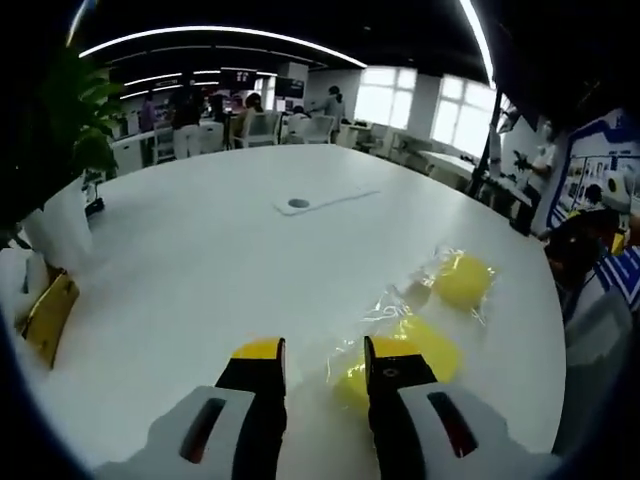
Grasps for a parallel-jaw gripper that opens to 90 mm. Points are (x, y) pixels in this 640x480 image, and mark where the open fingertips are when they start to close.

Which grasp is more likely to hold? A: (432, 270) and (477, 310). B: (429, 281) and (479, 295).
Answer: A

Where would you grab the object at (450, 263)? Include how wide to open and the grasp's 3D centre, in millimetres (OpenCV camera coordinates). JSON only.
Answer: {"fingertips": [[437, 267], [483, 302]], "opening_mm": 90, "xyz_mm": [194, 64, 250]}

